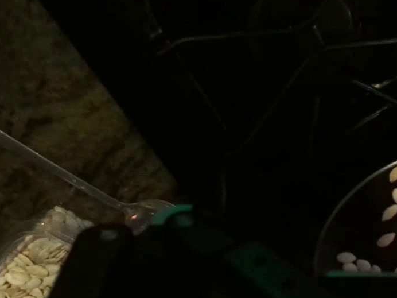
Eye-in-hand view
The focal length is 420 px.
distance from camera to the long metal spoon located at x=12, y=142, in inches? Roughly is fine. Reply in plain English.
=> The depth of the long metal spoon located at x=12, y=142 is 16 inches.
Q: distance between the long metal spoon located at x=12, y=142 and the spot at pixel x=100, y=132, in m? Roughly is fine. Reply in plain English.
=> As the crow flies, the long metal spoon located at x=12, y=142 to the spot at pixel x=100, y=132 is 0.08 meters.
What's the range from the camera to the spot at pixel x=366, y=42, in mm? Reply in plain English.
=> Measured from the camera, the spot at pixel x=366, y=42 is 314 millimeters away.
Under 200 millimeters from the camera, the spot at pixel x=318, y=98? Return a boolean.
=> false
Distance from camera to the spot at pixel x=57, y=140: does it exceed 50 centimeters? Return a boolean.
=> false
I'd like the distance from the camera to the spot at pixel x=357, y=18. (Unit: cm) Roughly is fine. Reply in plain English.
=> Looking through the camera, the spot at pixel x=357, y=18 is about 34 centimeters away.
